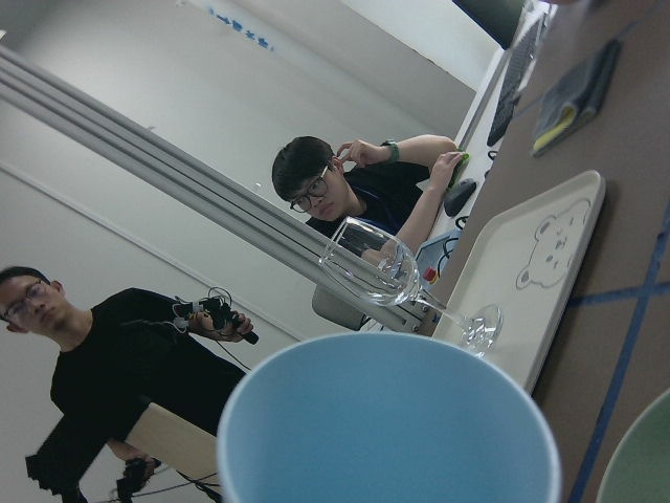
Judging by eye, the surface at (153, 435) is 1163 mm from the camera.
The straight-line distance between the surface at (516, 156) and the surface at (151, 352) is 932 mm.
In this image, the depth of the surface at (516, 156) is roughly 749 mm.
Looking at the surface at (21, 71) and the surface at (135, 396), the camera sits closer to the surface at (21, 71).
The estimated depth of the surface at (151, 352) from the camera is 1185 mm.
